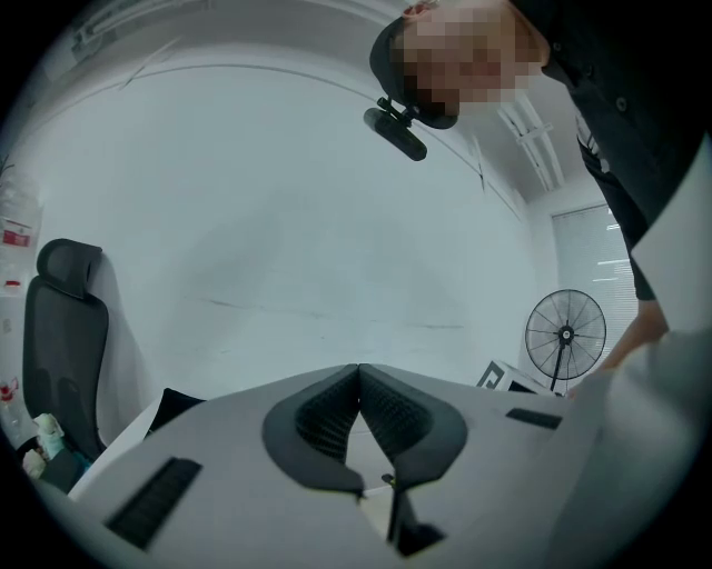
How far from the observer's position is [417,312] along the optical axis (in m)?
0.639

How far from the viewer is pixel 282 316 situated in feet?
1.446

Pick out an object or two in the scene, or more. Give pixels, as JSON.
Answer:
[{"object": "floor fan", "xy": [565, 332]}]

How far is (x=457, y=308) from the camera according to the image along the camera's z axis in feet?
2.456

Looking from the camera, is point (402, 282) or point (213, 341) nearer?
point (213, 341)

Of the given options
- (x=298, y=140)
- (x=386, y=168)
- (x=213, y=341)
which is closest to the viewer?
(x=213, y=341)

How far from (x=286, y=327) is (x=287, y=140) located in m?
0.607

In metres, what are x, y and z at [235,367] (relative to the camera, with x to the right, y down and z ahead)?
(-0.339, 0.244, 0.376)

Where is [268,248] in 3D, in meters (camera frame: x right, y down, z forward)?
(-0.246, -0.089, 0.432)

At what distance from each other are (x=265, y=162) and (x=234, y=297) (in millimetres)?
416

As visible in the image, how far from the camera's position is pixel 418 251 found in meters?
0.648

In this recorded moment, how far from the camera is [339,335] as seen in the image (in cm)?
50.8

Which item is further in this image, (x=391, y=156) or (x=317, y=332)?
(x=391, y=156)

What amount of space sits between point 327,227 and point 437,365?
758 millimetres

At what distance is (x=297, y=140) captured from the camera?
45.7cm

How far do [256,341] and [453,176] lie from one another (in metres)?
1.181

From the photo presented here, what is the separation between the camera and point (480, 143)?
105.7cm

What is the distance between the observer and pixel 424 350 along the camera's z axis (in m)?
0.656
